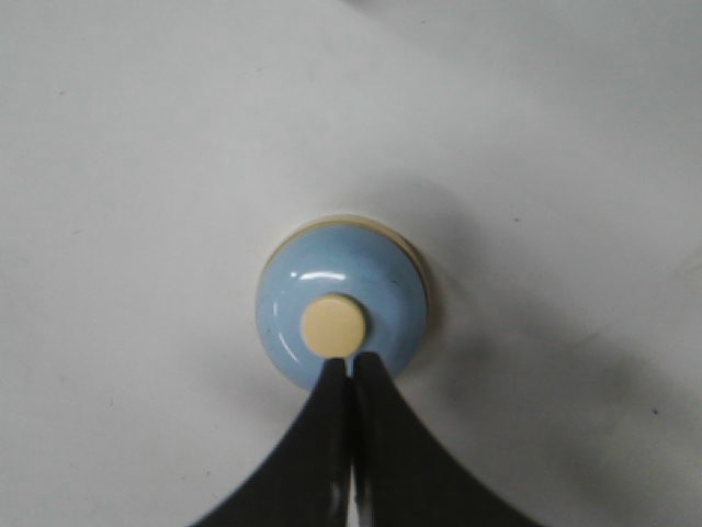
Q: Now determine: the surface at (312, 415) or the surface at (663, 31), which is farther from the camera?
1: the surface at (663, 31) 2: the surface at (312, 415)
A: 1
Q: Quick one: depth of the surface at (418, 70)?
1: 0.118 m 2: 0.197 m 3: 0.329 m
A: 2
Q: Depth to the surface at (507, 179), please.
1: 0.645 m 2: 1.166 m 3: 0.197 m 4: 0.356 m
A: 3
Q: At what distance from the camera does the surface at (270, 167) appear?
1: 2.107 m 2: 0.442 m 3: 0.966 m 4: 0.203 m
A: 4
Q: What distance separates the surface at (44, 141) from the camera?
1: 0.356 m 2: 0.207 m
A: 2
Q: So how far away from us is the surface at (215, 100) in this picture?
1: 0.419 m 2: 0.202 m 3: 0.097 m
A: 2
